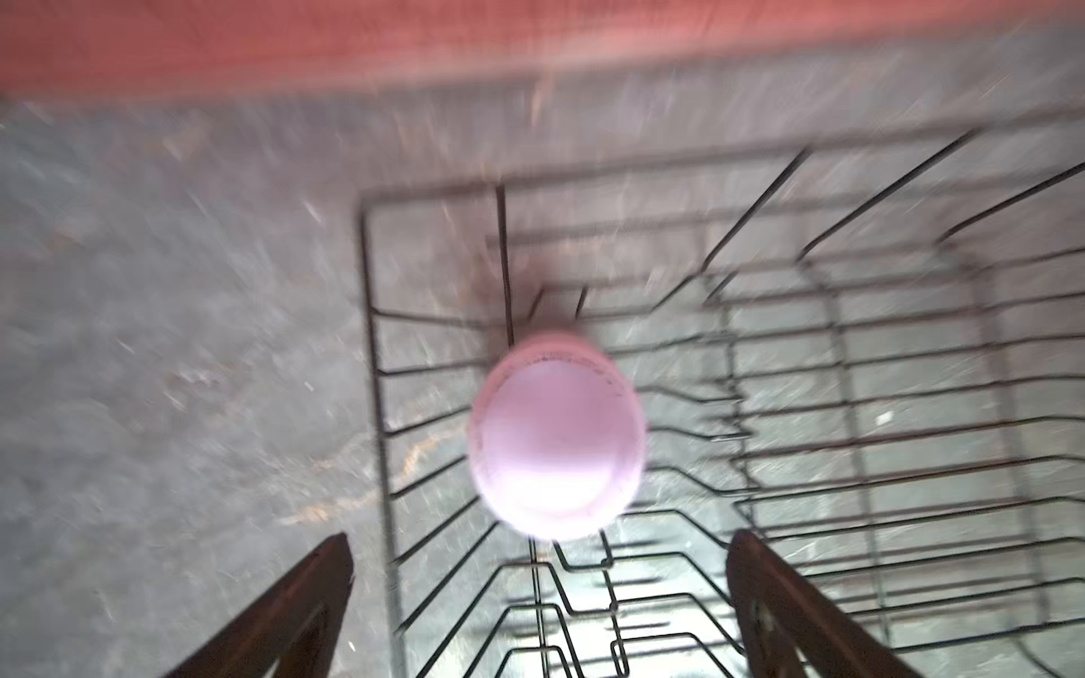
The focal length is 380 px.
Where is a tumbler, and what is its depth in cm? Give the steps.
Pixel: (555, 445)
Edge pixels: (494, 366), (616, 516)
Span in pixels = √((616 - 494)² + (516 - 366)²) = 193 px
Physical span ≈ 6.2 cm
Distance from the camera = focal length · physical span / span in pixels = 380 · 6.2 / 193 = 12.2 cm
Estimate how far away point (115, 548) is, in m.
0.27
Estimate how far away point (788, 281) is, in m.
0.29
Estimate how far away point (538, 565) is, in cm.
27.1
